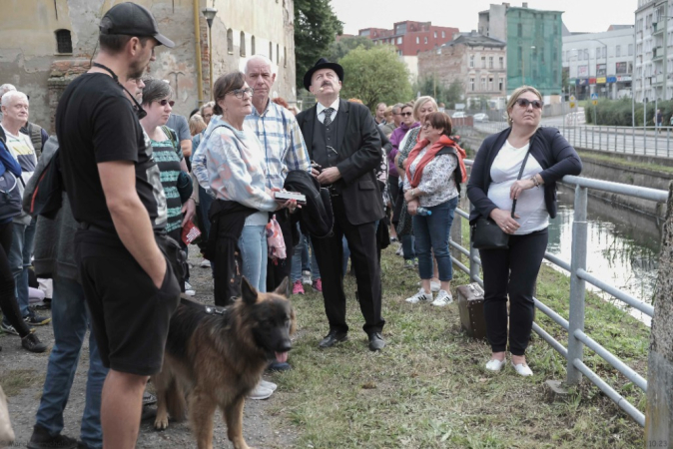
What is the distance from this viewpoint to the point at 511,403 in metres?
4.58

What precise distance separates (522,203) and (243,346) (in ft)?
7.41

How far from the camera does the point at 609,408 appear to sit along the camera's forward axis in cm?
432

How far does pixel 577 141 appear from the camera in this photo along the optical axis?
4106 centimetres

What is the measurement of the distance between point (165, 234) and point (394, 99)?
237 feet

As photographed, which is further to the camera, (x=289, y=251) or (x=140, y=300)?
(x=289, y=251)

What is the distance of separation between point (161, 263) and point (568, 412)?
9.10 ft

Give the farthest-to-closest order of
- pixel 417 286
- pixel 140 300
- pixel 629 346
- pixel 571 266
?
pixel 417 286 → pixel 629 346 → pixel 571 266 → pixel 140 300

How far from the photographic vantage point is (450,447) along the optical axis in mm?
3975

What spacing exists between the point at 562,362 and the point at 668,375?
2629mm

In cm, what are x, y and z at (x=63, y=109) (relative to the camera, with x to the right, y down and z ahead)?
(-107, -45, 280)

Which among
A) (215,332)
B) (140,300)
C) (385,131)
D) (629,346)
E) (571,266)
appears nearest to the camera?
(140,300)

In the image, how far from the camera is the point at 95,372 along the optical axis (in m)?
3.72

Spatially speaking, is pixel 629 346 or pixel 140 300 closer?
pixel 140 300

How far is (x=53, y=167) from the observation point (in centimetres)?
349

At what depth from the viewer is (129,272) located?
2826 mm

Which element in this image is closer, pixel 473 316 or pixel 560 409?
pixel 560 409

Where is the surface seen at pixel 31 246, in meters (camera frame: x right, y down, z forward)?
(-2.87, 0.21, 6.71)

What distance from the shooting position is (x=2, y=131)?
19.5 feet

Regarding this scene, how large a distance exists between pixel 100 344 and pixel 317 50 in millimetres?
49425

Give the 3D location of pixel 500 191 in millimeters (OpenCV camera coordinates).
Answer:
(1162, -237, 5047)

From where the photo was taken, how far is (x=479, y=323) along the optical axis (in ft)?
19.5

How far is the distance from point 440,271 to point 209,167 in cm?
343
